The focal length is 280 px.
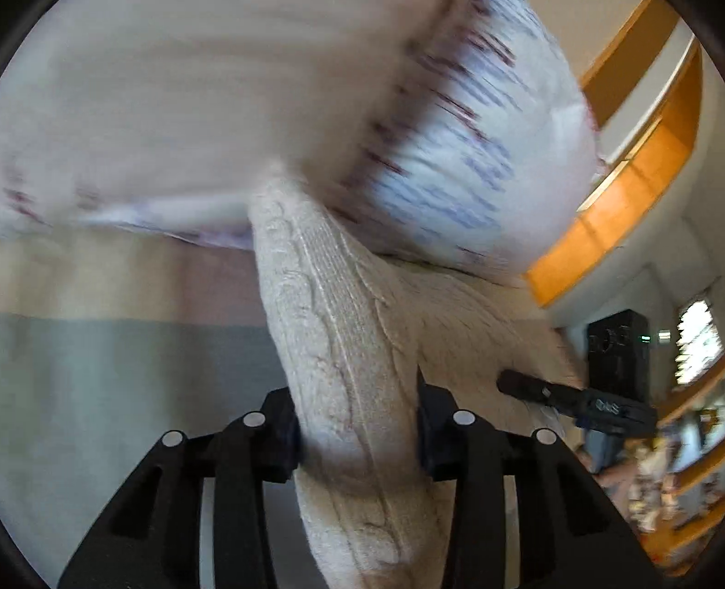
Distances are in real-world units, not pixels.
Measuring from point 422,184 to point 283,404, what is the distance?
223 mm

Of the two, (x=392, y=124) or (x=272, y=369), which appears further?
(x=392, y=124)

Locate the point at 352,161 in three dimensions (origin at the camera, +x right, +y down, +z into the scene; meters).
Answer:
(-0.008, -0.103, 0.202)

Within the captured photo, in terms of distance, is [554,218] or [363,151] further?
[554,218]

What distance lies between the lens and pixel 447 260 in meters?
0.33

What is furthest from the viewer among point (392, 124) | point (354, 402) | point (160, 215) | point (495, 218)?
point (495, 218)

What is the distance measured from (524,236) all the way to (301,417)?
0.36m

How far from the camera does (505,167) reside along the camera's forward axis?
0.25 m

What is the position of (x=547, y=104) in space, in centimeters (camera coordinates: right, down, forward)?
(20.6, -21.2, 20.9)

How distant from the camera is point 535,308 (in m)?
0.52

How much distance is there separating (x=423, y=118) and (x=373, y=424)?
0.23 m

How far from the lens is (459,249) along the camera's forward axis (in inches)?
12.35

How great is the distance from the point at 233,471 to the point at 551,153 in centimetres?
38.6

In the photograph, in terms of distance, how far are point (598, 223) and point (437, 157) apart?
1716 mm

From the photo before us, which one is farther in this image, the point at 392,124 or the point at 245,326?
the point at 392,124

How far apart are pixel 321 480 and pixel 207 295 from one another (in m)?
0.12

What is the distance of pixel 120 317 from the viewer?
0.11 m

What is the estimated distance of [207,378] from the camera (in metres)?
0.12

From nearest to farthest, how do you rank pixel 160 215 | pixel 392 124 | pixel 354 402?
1. pixel 354 402
2. pixel 160 215
3. pixel 392 124

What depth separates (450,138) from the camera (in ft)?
0.72

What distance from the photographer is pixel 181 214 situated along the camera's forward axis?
0.418 feet

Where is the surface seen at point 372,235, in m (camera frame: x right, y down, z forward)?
(0.009, -0.057, 0.267)

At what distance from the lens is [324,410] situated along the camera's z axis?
0.08m
